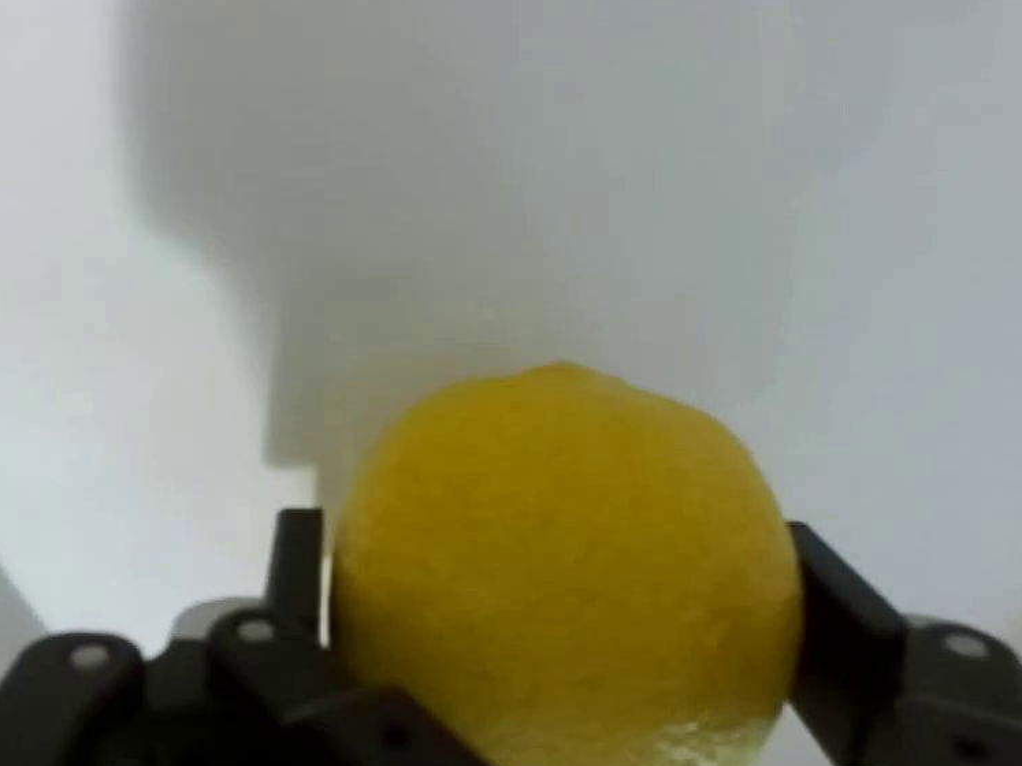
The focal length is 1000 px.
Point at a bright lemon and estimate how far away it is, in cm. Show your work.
Pixel: (567, 594)
Endpoints: (333, 570), (800, 580)
Apparent span = sqrt((800 - 333)^2 + (580 - 570)^2) = 467 px
Actual span ≈ 6.5 cm
Depth = focal length * actual span / apparent span = 1000 * 6.5 / 467 = 13.9 cm
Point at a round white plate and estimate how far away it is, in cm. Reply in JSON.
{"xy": [0, 281], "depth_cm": 16.3}
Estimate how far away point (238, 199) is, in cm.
16.8
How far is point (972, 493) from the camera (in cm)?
19.9
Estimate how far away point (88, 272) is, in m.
0.17
